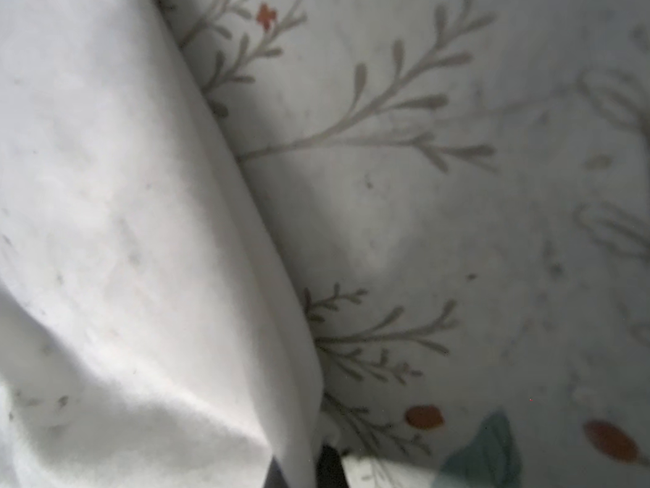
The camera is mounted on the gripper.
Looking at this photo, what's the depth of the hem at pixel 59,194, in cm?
Around 8.6cm
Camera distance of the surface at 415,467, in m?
Around 0.090m
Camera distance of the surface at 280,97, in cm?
Around 7.2cm
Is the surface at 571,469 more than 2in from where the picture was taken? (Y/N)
Y
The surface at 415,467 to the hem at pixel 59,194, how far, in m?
Around 0.093m
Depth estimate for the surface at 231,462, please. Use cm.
Around 10.2cm
